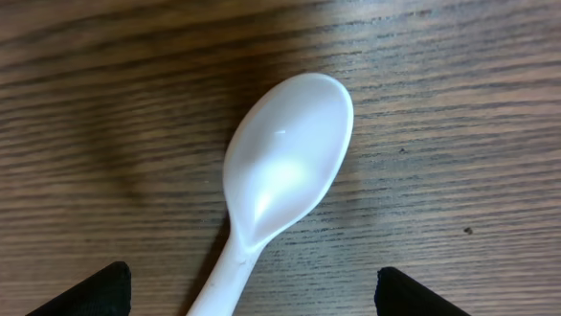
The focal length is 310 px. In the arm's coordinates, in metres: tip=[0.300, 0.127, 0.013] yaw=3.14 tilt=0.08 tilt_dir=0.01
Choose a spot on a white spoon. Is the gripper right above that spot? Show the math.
White spoon: pixel (291, 137)
Spot straight below the gripper: (255, 253)
Offset right in the image: about 0.009 m
Offset up in the image: about 0.042 m
Image right, in the arm's axes = (cos(yaw), sin(yaw)) = (cos(3.14), sin(3.14)) = (-1.000, 0.002)
Image up, in the arm's axes = (-sin(yaw), cos(yaw)) = (-0.002, -1.000)
Move = offset right * image right + offset up * image up = 0.009 * (-1.000, 0.002) + 0.042 * (-0.002, -1.000) = (-0.009, -0.042) m
Goal = tip + move = (0.300, 0.127) + (-0.009, -0.042) = (0.291, 0.085) m
Length of the move = sqrt((-0.009)^2 + (-0.042)^2) = 0.043 m
Lined up (within 0.02 m)? 0.043 >= 0.02, so no
